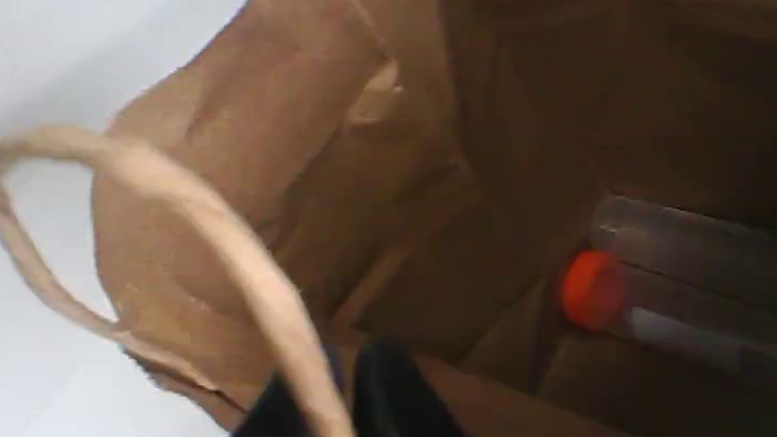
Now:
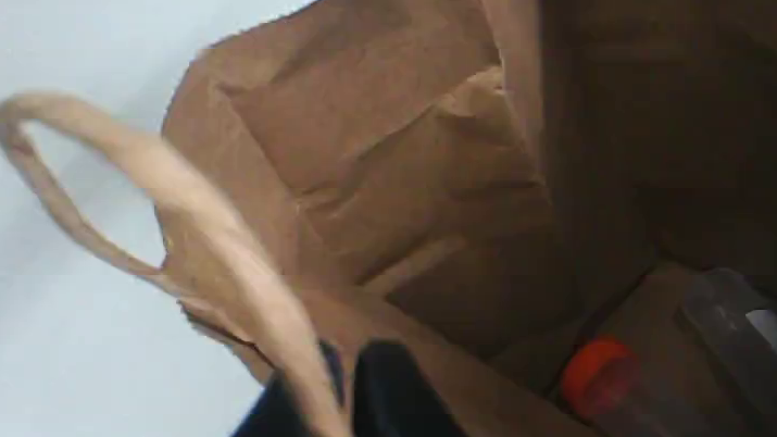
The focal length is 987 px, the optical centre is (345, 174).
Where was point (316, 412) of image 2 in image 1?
on the gripper
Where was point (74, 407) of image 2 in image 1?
[20, 386]
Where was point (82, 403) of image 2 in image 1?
[28, 385]
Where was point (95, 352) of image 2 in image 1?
[48, 337]
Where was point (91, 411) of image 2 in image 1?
[36, 394]
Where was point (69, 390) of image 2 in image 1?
[17, 369]
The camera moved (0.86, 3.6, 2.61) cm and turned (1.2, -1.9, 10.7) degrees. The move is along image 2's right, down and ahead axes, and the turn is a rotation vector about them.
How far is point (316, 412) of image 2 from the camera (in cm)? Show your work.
Same point in image 1: it moves with the camera, so can't triangulate
Depth ≈ 9.5 cm
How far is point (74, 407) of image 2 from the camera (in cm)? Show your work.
Same point in image 1: (20, 386)
Lens distortion: small
Corrected for the turn = (20, 386) rotated by (-1.2, 1.9, -10.7) degrees = (101, 459)
Disparity in y = 459 − 407 = 52 px
Pixels from centre = 459 − 174 = 285 px
Depth = (focal length × move down − pixels from centre × move ahead) / disparity = (987 × 3.6 − 285 × 2.61) / 52 = (3553.2 − 743.85) / 52 = 2809.35 / 52 = 54.0 cm
